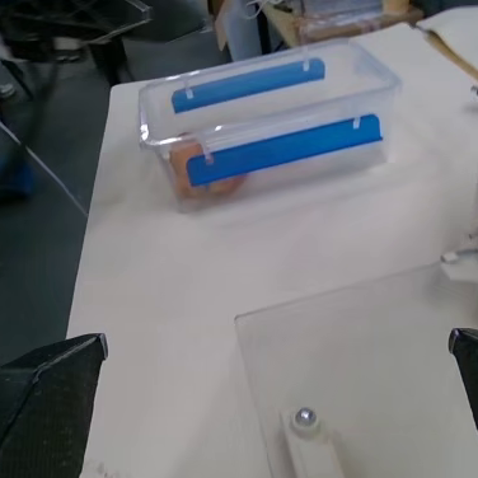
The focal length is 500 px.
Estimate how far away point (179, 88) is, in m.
0.465
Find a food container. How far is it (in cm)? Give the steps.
Pixel: (239, 130)
Opposite edges: (151, 150), (394, 93)
Size in the image = √((394 - 151)² + (150 - 93)²) = 250 px
Physical size ≈ 18.4 cm
Depth = focal length · physical size / size in the image = 500 · 18.4 / 250 = 36.8 cm
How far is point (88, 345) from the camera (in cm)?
9.0
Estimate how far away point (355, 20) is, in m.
1.040
